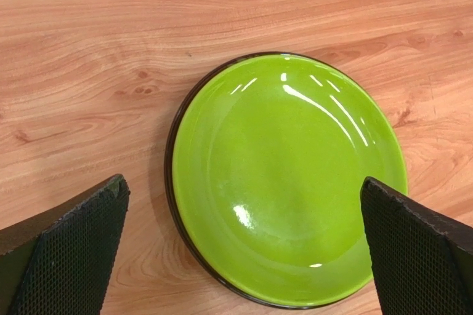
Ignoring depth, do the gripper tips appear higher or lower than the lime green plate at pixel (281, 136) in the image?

lower

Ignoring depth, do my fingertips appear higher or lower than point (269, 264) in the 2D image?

higher

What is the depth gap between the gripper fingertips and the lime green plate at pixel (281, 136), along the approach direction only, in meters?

0.085m

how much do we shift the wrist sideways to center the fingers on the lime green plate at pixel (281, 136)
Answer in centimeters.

right 2.4cm

